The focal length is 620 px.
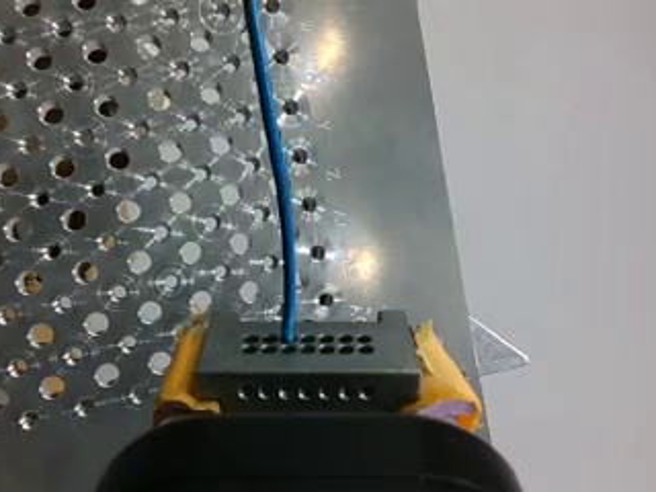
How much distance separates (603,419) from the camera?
1.028ft

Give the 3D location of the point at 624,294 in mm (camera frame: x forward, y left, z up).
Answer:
(311, -145, -24)

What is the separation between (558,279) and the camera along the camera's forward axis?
30.0 cm

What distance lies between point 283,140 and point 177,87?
1.81 inches

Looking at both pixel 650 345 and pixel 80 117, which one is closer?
pixel 80 117

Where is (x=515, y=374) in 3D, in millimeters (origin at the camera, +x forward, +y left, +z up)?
(296, -89, -61)

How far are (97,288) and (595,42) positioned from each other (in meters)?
0.248

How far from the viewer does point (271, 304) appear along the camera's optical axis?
24.8 cm

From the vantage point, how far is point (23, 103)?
22.3cm

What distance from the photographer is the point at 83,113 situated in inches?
9.01

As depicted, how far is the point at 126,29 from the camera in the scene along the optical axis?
233mm

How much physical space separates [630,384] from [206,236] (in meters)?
0.225

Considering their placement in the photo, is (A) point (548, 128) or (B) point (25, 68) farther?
(A) point (548, 128)

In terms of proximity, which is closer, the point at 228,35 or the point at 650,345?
the point at 228,35

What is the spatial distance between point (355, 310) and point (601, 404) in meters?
0.144

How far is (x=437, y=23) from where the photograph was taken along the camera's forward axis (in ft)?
0.897

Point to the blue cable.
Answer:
(277, 167)

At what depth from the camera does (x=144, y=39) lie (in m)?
0.235
